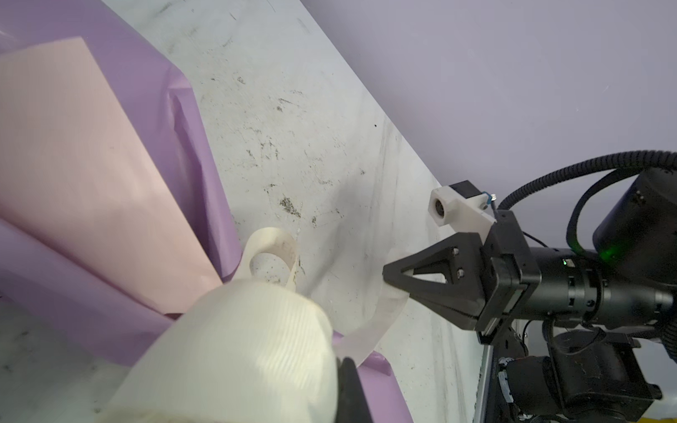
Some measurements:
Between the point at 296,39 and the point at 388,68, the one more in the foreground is the point at 296,39.
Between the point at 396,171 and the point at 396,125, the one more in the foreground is the point at 396,171.
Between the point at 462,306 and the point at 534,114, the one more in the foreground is the point at 462,306.
